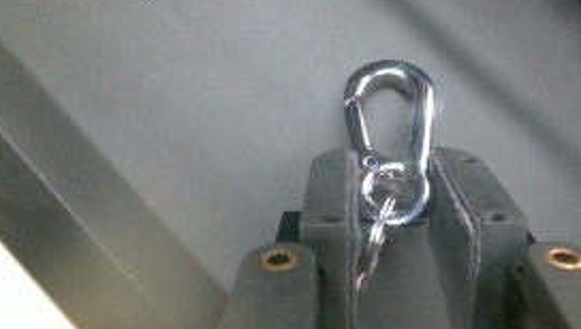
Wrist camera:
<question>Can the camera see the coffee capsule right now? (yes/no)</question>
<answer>no</answer>
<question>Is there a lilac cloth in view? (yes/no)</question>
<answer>no</answer>
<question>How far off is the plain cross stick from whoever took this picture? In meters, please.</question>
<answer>There isn't a plain cross stick in this view.</answer>
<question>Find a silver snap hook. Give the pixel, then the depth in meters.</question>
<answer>(387, 131), 0.11m</answer>
